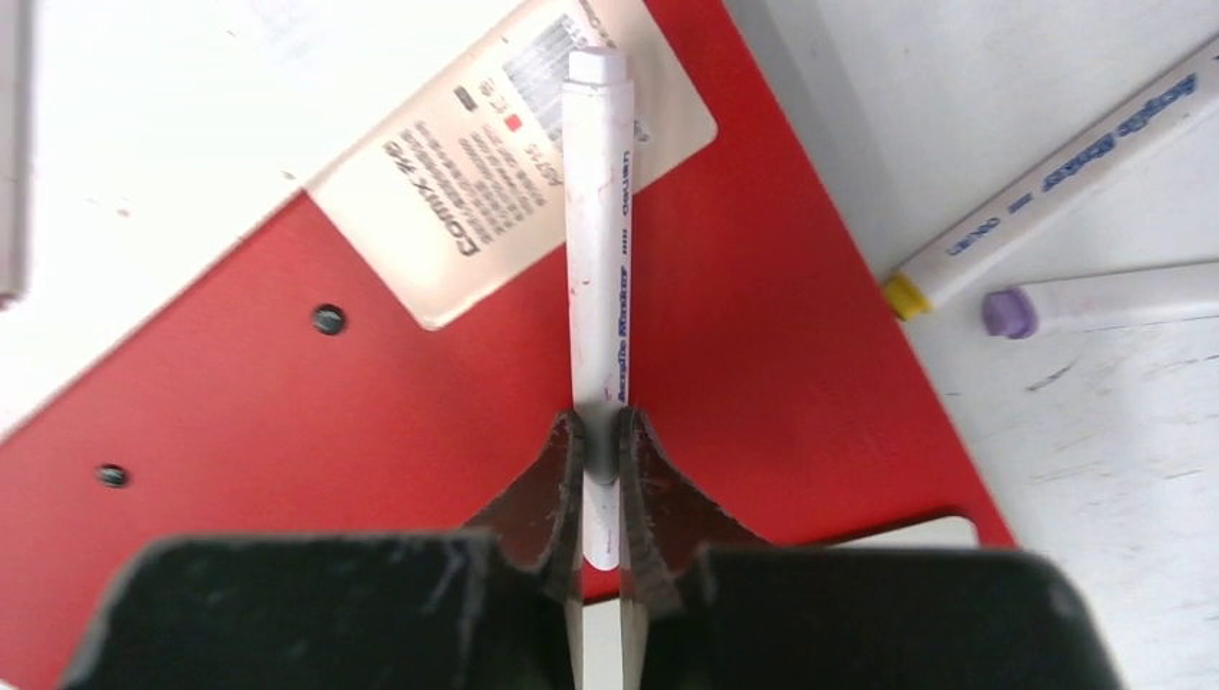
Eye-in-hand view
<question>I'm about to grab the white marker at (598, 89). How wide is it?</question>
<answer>around 1.2 centimetres</answer>
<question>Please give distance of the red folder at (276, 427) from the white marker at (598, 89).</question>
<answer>around 12.1 centimetres</answer>
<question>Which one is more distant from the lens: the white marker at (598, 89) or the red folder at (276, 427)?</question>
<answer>the red folder</answer>
